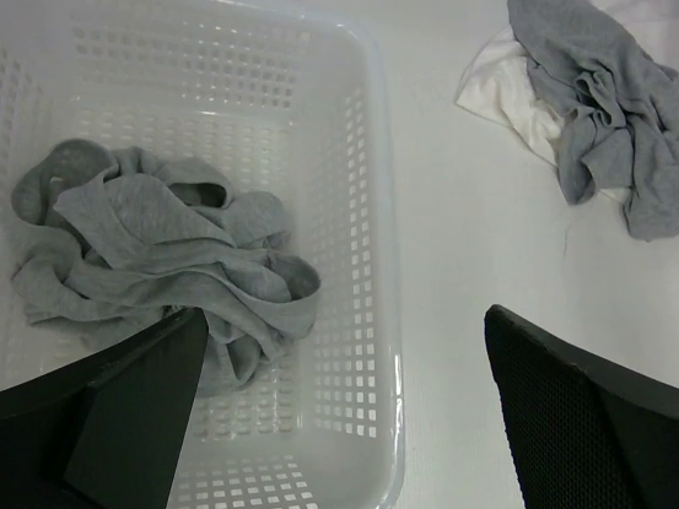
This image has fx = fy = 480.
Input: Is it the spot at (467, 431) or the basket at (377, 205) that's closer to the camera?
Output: the basket at (377, 205)
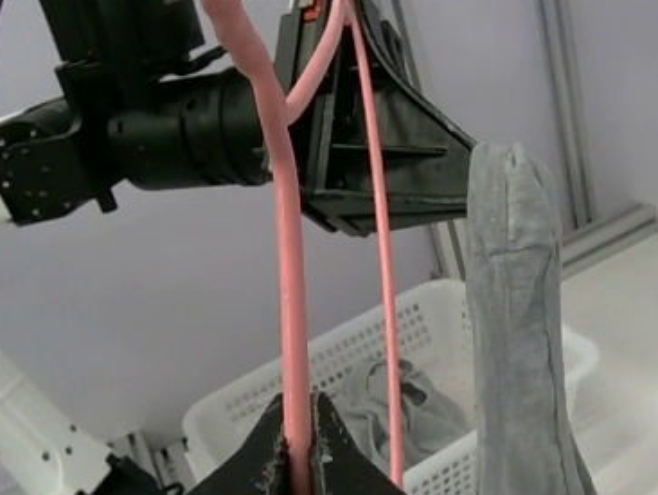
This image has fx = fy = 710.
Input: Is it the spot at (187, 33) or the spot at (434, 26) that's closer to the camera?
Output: the spot at (187, 33)
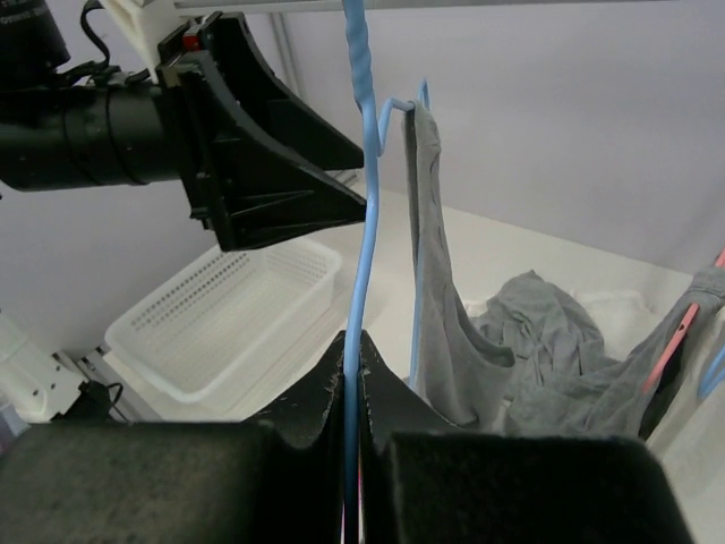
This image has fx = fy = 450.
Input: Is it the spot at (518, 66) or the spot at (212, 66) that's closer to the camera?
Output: the spot at (212, 66)
